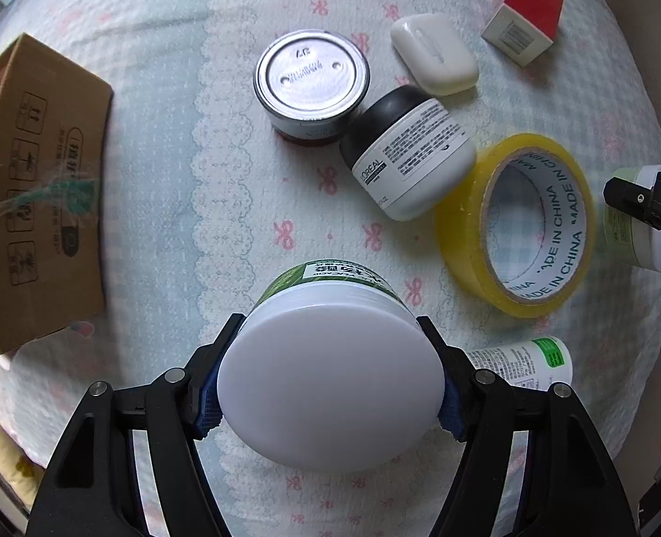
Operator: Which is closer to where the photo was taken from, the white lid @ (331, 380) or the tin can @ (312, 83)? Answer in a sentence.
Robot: The white lid is the nearer one.
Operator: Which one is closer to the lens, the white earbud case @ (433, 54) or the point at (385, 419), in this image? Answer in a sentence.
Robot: It looks like the point at (385, 419) is nearer.
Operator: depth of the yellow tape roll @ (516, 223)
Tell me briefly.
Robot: About 16.1 cm.
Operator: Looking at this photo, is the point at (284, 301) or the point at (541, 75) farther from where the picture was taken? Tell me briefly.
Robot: Probably the point at (541, 75).
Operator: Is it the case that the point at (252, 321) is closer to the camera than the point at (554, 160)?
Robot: Yes
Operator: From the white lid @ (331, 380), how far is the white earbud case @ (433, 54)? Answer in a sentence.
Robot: It comes to 18.1 cm.
